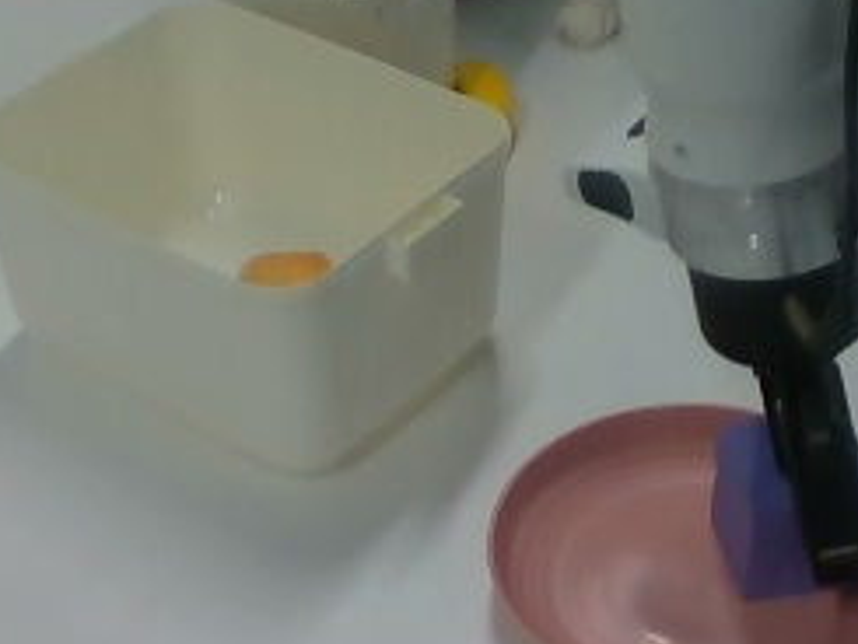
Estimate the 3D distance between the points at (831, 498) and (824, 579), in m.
0.06
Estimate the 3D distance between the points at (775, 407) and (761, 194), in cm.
13.0
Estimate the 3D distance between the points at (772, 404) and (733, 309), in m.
0.06
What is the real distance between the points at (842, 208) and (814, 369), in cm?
8.0
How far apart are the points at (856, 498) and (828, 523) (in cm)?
2.4
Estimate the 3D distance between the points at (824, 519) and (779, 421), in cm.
4.5
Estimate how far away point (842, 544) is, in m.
0.88
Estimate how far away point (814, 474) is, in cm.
86.4
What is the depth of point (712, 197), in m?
0.82
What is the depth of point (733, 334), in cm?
87.2
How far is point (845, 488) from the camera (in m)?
0.87
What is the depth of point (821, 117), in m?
0.80
